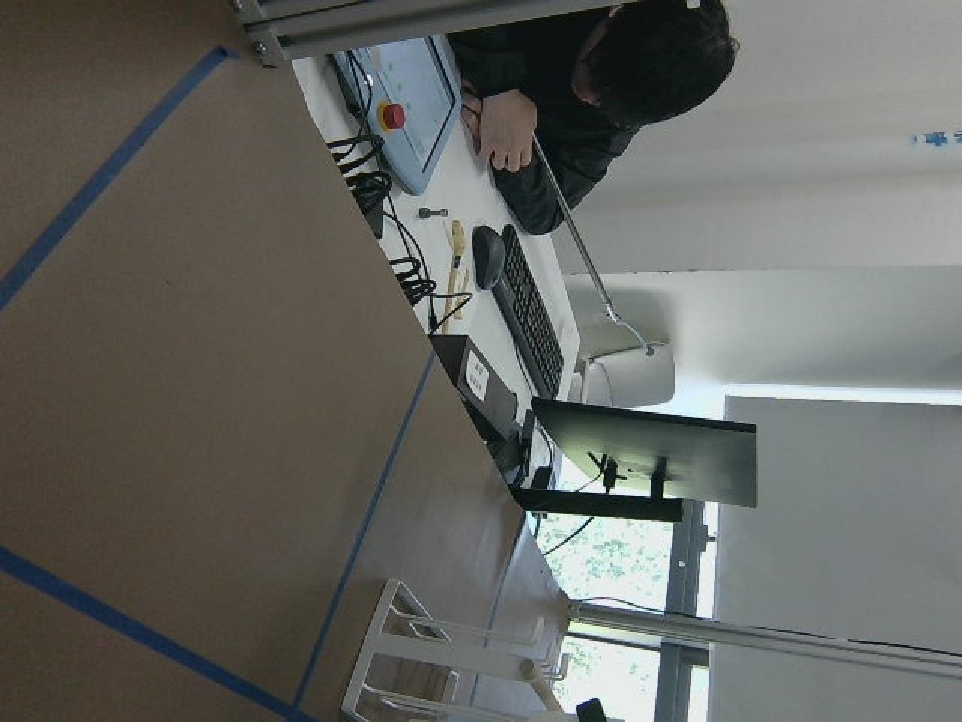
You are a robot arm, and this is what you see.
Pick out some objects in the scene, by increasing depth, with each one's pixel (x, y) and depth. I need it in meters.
black box: [492, 406]; 1.085 m
black computer monitor: [671, 458]; 1.088 m
black computer mouse: [489, 245]; 1.164 m
black keyboard: [519, 300]; 1.327 m

